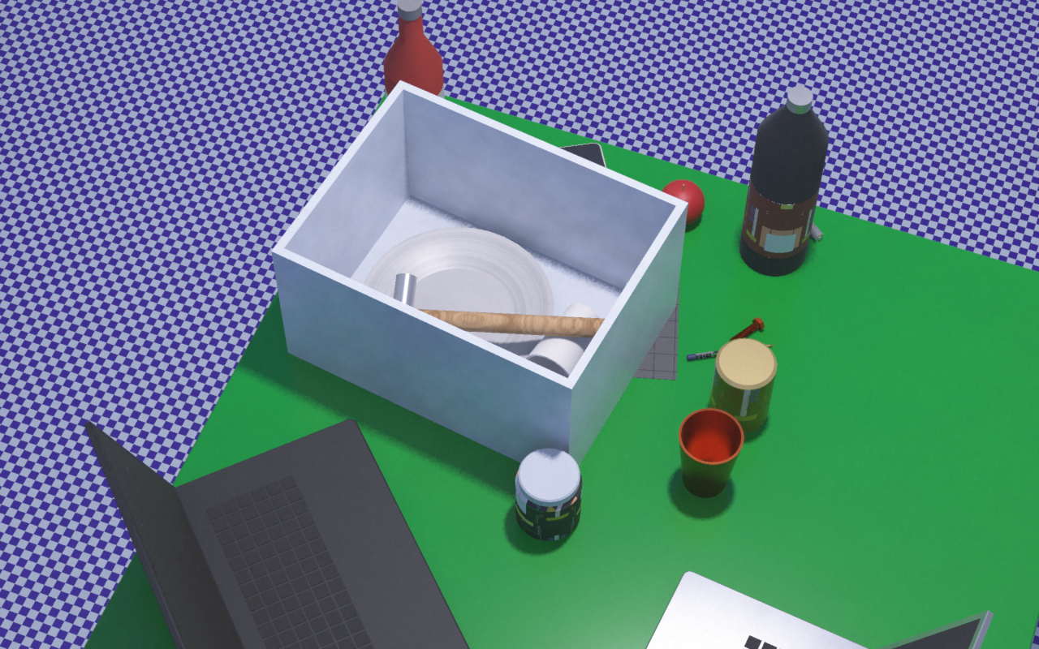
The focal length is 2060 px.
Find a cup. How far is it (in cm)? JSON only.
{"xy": [709, 450], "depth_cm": 250.7}
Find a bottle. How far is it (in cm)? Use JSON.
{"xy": [783, 186], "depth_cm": 252.3}
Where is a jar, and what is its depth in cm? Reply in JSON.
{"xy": [548, 494], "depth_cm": 238.8}
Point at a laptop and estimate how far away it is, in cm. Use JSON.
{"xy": [282, 550], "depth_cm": 244.2}
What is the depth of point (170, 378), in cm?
361.7
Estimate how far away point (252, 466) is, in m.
2.507
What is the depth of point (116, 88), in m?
3.984
